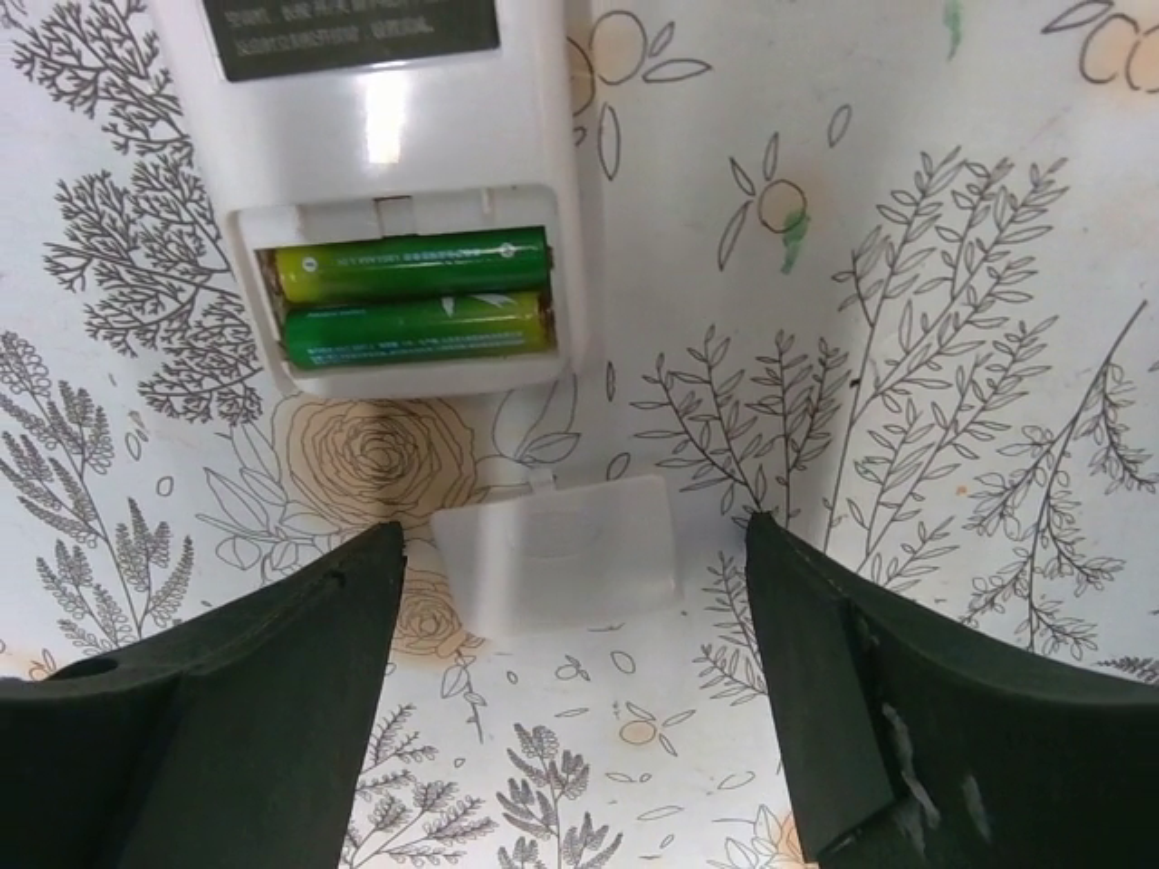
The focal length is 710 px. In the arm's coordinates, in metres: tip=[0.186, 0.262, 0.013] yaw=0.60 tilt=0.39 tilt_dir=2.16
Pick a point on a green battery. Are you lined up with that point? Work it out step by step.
Green battery: at (489, 324)
Where the gripper would land: (573, 530)
Error right in the picture ≈ -0.013 m
Error up in the picture ≈ 0.050 m
Picture right, in the arm's axes = (cos(yaw), sin(yaw)) = (cos(0.60), sin(0.60)) = (0.825, 0.565)
Picture up, in the arm's axes = (-sin(yaw), cos(yaw)) = (-0.565, 0.825)
Move = error right × picture right + error up × picture up = -0.013 × (0.825, 0.565) + 0.050 × (-0.565, 0.825) = (-0.039, 0.034) m
New position = tip + move = (0.186, 0.262) + (-0.039, 0.034) = (0.147, 0.296) m
Length of the move = √((-0.039)² + 0.034²) = 0.052 m
Lined up (within 0.02 m)? 0.052 ≥ 0.02, so no
